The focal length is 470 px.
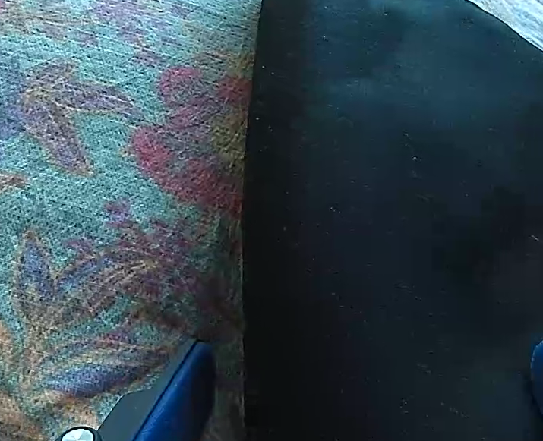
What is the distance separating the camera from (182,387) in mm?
96

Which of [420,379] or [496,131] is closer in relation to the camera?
[420,379]

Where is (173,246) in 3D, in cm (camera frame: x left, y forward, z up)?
(2.7, 12.7, -0.7)

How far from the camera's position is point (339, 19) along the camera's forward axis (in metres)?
0.146

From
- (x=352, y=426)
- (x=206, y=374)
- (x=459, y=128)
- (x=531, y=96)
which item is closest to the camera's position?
(x=352, y=426)

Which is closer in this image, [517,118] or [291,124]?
[291,124]

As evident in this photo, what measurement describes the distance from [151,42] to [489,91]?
129 millimetres

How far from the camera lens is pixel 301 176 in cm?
10.9

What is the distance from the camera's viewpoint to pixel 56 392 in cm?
9.6

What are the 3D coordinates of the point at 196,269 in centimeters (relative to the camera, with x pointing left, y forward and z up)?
(2.1, 12.6, -1.3)

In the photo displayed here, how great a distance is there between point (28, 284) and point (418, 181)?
10.6 cm

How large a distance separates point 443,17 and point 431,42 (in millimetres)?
27

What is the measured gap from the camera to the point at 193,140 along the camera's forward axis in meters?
0.148

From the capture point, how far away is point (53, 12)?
15.1 centimetres

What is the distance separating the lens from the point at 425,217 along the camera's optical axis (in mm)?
115

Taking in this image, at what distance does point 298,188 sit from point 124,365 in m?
0.060

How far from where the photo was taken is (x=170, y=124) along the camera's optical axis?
0.483 ft

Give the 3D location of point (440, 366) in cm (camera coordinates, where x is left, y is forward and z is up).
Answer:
(-3.7, 9.7, -3.3)

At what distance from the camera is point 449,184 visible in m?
0.124

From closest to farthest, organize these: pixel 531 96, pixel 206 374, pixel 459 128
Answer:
pixel 206 374 → pixel 459 128 → pixel 531 96

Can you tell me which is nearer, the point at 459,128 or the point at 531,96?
the point at 459,128

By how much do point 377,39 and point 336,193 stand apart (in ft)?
0.232
